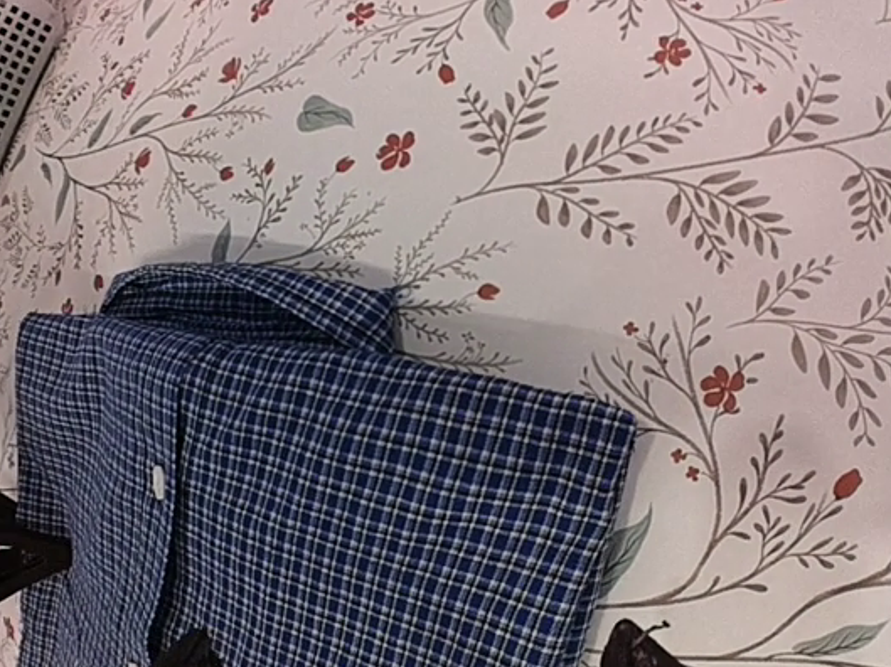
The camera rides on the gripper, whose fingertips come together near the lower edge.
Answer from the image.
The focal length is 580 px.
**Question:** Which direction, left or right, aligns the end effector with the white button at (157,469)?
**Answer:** left

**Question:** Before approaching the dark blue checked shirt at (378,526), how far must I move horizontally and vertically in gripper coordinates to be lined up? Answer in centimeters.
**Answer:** left by 0.8; down by 2.5

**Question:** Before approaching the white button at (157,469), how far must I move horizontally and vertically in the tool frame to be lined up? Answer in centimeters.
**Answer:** left by 9.3; down by 3.3

